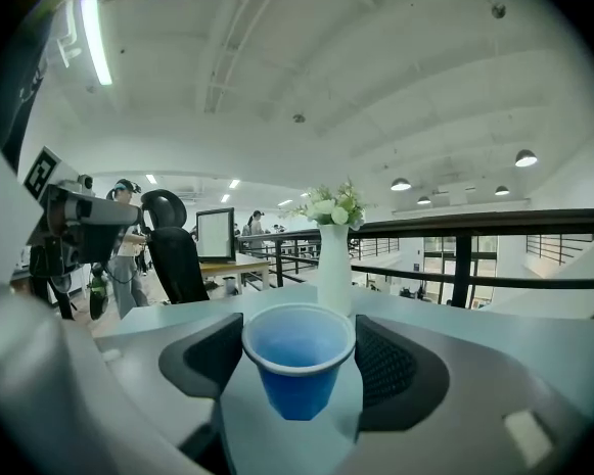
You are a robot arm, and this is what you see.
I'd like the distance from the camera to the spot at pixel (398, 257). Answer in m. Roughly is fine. Roughly 6.22 m.
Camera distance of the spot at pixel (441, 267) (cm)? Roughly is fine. Roughly 528 cm.
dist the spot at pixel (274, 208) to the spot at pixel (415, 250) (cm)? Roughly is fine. Roughly 675 cm in a straight line.
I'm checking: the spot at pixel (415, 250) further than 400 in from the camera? No.
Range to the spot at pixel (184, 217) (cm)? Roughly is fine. Looks like 49 cm.
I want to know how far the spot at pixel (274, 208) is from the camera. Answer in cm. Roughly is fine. About 645 cm.
